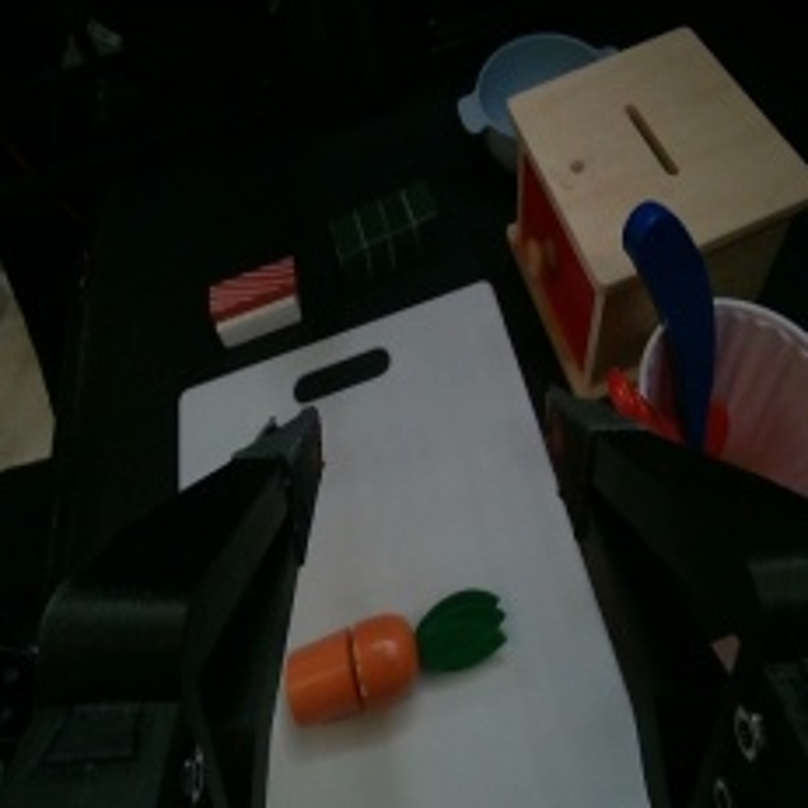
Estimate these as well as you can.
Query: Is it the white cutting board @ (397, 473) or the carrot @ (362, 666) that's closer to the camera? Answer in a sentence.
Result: Comparing the white cutting board @ (397, 473) with the carrot @ (362, 666), the nearer to the camera is the carrot.
